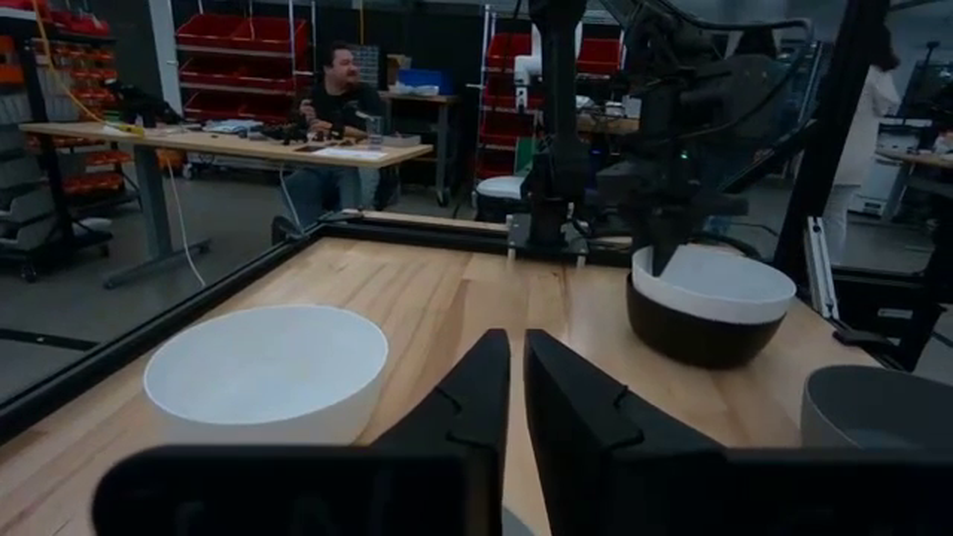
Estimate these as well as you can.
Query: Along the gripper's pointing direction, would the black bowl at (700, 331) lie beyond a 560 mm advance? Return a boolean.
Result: False
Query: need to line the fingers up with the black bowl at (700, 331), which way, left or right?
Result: Right.
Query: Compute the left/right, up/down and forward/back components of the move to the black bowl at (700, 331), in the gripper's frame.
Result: Right by 201 mm, down by 155 mm, forward by 320 mm.
